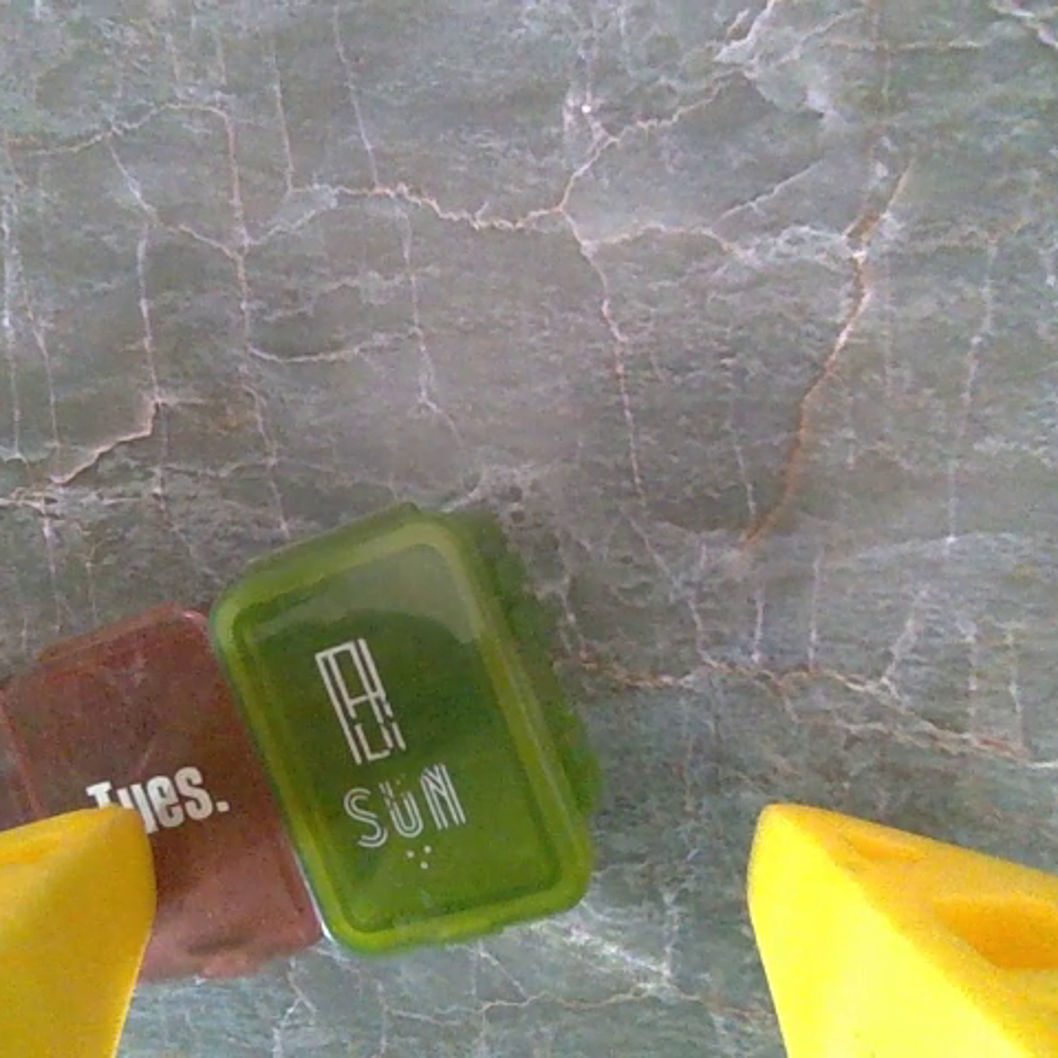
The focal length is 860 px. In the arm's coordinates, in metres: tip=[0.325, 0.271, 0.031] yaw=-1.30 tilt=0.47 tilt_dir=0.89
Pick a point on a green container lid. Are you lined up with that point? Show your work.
Green container lid: at (382, 651)
Spot straight below the gripper: (450, 845)
Error right in the image ≈ -0.004 m
Error up in the image ≈ 0.023 m
Image right, in the arm's axes = (cos(yaw), sin(yaw)) = (cos(-1.30), sin(-1.30)) = (0.267, -0.964)
Image up, in the arm's axes = (-sin(yaw), cos(yaw)) = (0.964, 0.267)
Move = error right * image right + error up * image up = -0.004 * (0.267, -0.964) + 0.023 * (0.964, 0.267) = (0.021, 0.010) m
Goal = tip + move = (0.325, 0.271) + (0.021, 0.010) = (0.346, 0.281) m
Length of the move = sqrt(0.021^2 + 0.010^2) = 0.023 m
Lined up (within 0.02 m)? 0.023 >= 0.02, so no
